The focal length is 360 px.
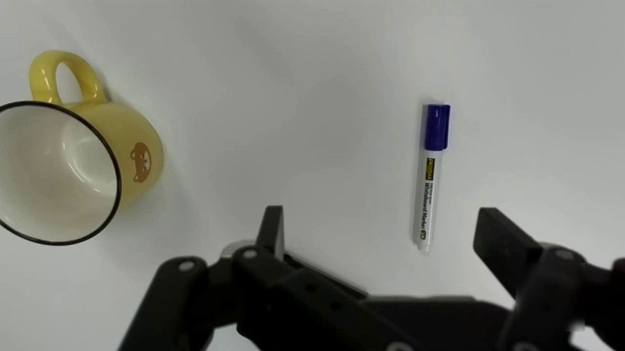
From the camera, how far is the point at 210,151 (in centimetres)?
31.2

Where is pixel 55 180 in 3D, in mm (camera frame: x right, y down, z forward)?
(-203, 2, 281)

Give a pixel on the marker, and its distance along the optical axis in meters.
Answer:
(430, 183), 0.307 meters

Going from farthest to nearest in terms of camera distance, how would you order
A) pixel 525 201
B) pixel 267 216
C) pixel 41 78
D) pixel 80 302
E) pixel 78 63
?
pixel 80 302, pixel 525 201, pixel 78 63, pixel 41 78, pixel 267 216

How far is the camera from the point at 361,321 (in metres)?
0.078

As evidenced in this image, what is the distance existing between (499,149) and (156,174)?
0.296m

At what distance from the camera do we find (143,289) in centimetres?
34.9

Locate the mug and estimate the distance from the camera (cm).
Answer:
[134, 126], 27.3 cm

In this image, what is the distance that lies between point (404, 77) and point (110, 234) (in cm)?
29.9

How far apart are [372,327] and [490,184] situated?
0.287m

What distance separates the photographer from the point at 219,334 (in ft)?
1.184

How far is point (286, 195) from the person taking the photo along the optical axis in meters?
0.324

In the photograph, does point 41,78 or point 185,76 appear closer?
point 41,78

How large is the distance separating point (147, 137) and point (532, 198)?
337 millimetres

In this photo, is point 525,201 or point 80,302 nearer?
point 525,201

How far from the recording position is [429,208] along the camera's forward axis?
0.314 meters

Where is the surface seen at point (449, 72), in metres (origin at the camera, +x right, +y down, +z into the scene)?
(0.111, -0.087, 0.295)

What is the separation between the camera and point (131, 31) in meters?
0.285

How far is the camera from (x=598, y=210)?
0.329 m
